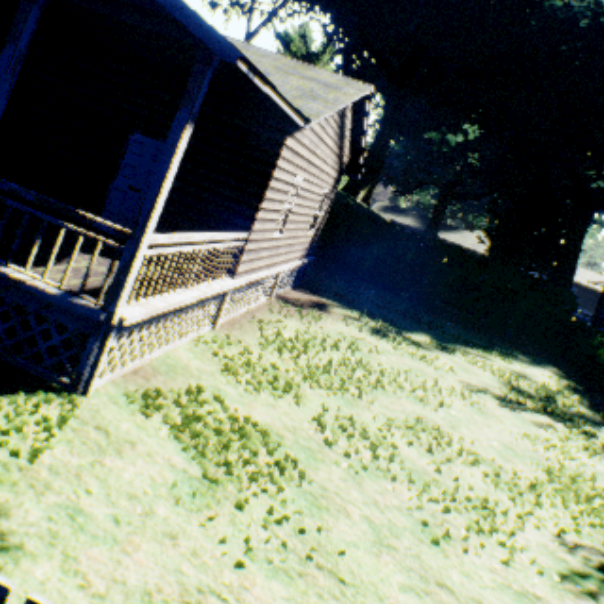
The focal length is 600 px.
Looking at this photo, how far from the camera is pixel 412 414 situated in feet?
39.7

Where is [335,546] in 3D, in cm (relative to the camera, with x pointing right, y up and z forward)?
(36, -241, 678)

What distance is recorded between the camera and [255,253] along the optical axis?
44.1 ft

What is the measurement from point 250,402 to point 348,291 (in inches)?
610

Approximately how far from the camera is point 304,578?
609 cm

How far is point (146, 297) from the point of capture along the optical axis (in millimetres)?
8590

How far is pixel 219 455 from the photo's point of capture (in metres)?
7.66

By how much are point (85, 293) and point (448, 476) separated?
5.95m

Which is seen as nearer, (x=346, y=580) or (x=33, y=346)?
(x=346, y=580)

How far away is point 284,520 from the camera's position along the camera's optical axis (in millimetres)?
6896

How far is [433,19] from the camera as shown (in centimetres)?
4225

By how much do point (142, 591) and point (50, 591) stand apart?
678 mm

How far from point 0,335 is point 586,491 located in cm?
982

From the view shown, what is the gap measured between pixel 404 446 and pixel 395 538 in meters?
2.99

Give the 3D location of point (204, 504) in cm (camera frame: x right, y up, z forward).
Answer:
(-95, -194, 663)

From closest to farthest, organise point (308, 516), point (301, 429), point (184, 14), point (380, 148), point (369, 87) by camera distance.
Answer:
point (184, 14)
point (308, 516)
point (301, 429)
point (369, 87)
point (380, 148)

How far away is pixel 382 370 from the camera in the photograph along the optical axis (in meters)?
14.2

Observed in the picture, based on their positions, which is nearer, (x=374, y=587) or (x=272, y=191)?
(x=374, y=587)

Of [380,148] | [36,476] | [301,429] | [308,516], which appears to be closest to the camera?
[36,476]

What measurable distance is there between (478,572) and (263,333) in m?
7.45

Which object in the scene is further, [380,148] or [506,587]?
[380,148]

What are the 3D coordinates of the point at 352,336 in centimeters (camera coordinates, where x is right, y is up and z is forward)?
(139, -81, 1670)

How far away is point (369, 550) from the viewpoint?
6.95 m
